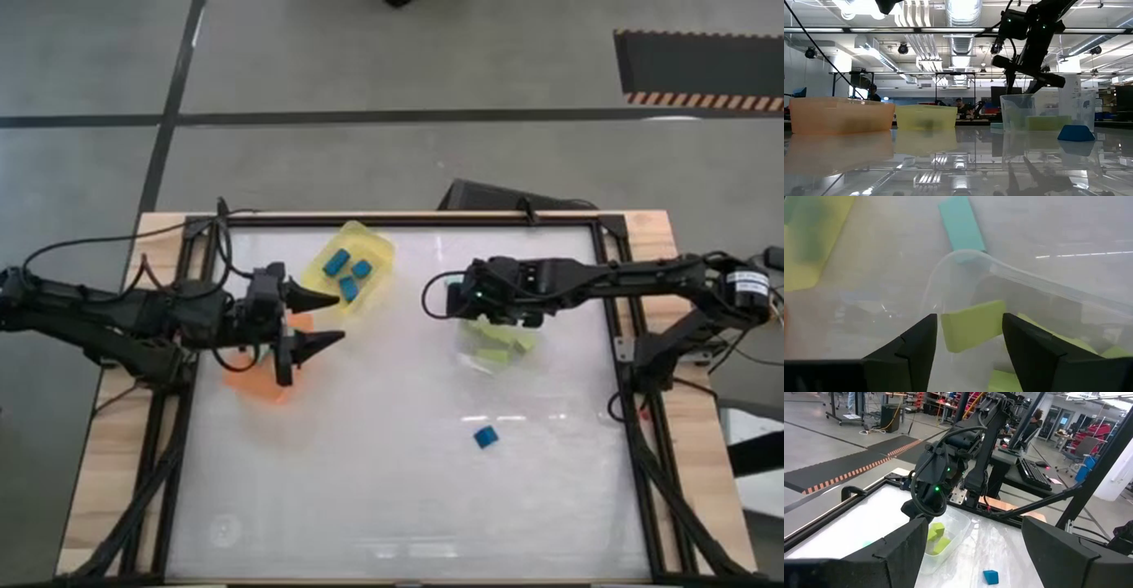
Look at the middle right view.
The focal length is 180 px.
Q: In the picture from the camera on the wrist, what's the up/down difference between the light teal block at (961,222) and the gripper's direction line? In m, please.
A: 0.059 up
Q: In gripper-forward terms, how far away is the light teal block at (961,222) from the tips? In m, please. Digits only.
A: 0.090
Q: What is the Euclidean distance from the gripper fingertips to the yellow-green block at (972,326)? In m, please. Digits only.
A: 0.003
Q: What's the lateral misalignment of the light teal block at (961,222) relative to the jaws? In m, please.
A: 0.007 left
